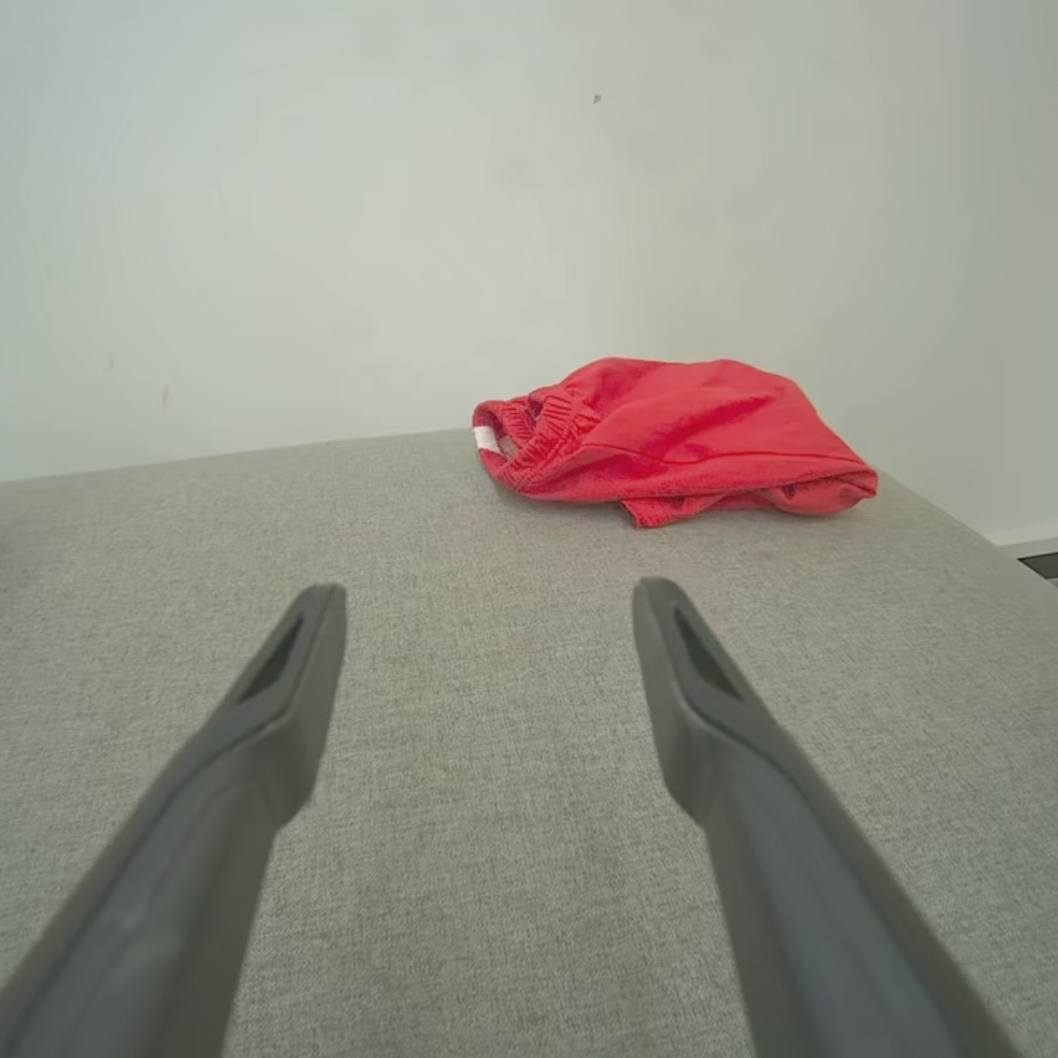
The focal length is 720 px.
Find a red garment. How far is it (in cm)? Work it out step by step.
Pixel: (681, 438)
Endpoints: (478, 443), (844, 443)
Apparent size = 844 − 478 = 366 px
True size ≈ 19.9 cm
Depth = focal length × true size ÷ apparent size = 720 × 19.9 ÷ 366 = 39.1 cm
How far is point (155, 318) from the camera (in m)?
0.58
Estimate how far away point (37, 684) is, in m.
0.26
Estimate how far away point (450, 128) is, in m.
0.55
